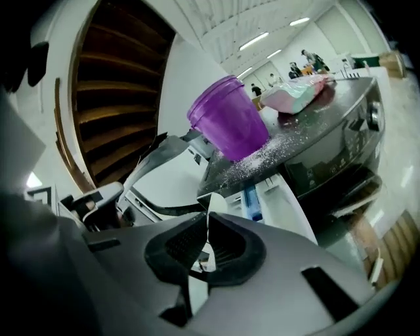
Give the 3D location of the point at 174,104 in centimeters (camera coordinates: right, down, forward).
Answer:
(-54.0, -93.3, 137.4)

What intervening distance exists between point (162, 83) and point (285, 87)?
1729mm

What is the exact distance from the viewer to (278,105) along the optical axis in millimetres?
233

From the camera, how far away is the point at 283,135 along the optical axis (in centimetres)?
17.7

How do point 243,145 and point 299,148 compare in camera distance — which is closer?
point 299,148

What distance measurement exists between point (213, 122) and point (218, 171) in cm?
13.0

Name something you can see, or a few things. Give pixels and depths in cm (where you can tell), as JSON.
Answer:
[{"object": "washing machine", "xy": [328, 125]}, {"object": "purple tub", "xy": [230, 120], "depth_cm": 19.0}]

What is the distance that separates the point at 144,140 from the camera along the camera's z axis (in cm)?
145.6

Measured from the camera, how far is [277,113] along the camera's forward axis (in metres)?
0.288

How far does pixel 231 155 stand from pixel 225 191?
0.309ft

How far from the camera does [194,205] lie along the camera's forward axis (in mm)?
467

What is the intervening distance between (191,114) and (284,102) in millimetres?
247

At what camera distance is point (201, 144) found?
1.145 m

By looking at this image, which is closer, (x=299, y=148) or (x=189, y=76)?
(x=299, y=148)

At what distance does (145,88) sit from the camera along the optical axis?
1017 mm

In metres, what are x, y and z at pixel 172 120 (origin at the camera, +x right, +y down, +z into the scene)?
(-0.599, -0.719, 1.500)

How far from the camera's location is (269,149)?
177 mm

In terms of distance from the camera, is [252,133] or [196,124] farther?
[196,124]
